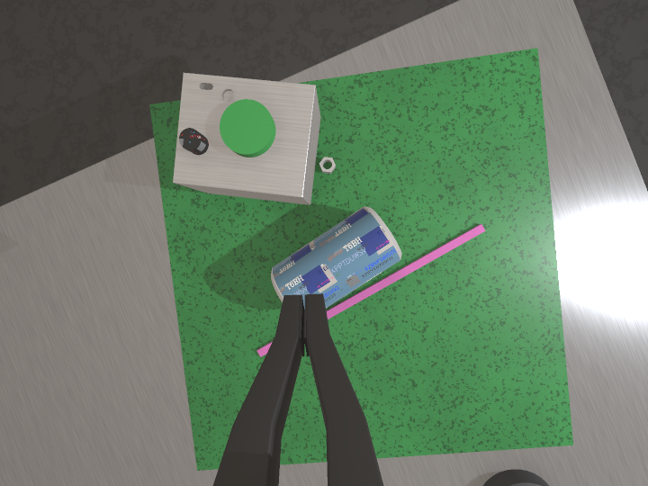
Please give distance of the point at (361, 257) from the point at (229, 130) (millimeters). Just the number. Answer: 163
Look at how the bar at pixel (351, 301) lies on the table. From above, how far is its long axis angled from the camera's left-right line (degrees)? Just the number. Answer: 30
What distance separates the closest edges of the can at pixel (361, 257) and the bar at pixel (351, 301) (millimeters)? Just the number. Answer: 18
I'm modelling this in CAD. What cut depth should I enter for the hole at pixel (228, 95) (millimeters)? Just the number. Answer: 3
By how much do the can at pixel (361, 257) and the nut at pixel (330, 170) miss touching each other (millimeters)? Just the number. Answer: 57
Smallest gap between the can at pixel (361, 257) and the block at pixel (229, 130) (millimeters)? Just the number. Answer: 37
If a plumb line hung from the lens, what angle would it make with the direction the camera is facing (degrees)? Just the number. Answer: 4
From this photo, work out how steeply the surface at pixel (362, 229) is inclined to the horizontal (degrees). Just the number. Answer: 28
